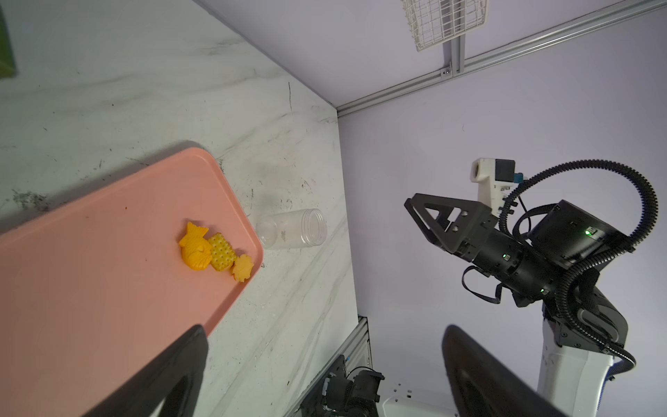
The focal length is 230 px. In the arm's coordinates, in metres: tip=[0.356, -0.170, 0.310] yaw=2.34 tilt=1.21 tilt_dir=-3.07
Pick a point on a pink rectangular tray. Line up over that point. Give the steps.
Pink rectangular tray: at (103, 294)
Where the gripper would land: (80, 310)
Error right in the picture ≈ 0.014 m
Error up in the picture ≈ 0.014 m
Picture right, in the arm's axes = (cos(yaw), sin(yaw)) = (cos(2.34), sin(2.34)) = (-0.696, 0.718)
Picture up, in the arm's axes = (-sin(yaw), cos(yaw)) = (-0.718, -0.696)
Move = error right * picture right + error up * picture up = 0.014 * (-0.696, 0.718) + 0.014 * (-0.718, -0.696) = (-0.020, 0.000) m
Goal = tip + move = (0.356, -0.170) + (-0.020, 0.000) = (0.336, -0.170) m
Distance to move = sqrt((-0.020)^2 + 0.000^2) = 0.02000 m
Already lined up (within 0.02 m)? 0.02000 >= 0.02, so no
